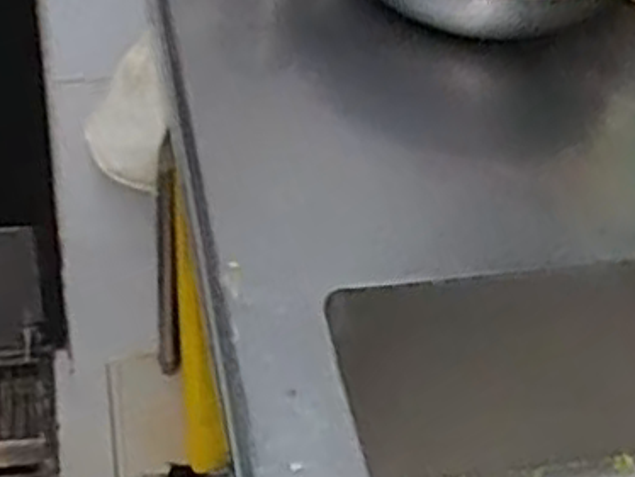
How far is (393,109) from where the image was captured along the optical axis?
1.102 metres

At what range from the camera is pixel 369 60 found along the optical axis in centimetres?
112.3

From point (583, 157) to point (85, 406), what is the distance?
1159 mm

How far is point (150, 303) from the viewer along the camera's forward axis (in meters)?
1.785

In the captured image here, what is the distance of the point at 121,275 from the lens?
1723mm

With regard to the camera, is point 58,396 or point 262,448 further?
point 58,396

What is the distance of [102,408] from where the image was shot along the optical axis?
1900mm

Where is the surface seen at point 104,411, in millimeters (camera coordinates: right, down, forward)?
(-402, 327, 1906)

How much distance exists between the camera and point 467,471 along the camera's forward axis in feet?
3.543

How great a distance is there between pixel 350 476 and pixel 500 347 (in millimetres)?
364

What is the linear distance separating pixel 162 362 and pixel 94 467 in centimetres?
28.1

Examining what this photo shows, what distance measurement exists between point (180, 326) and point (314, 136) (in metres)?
0.671

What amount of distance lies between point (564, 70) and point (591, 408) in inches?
14.53

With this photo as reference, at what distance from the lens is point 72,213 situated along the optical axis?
1602 millimetres

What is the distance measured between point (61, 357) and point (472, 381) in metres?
1.008

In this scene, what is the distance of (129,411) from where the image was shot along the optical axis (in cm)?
191.1

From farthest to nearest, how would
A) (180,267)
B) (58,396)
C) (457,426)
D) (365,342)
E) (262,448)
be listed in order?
(58,396) → (180,267) → (457,426) → (365,342) → (262,448)

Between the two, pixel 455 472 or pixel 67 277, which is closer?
pixel 455 472

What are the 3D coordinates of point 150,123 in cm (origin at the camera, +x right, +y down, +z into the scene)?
(-20.0, -13.8, 120.7)

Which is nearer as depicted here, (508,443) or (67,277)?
(508,443)

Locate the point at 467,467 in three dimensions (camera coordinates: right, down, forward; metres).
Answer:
(0.162, 0.247, 1.096)

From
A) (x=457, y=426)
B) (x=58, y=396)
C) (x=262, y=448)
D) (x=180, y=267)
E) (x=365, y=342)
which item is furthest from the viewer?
(x=58, y=396)

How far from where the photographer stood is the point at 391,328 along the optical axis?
3.171 feet
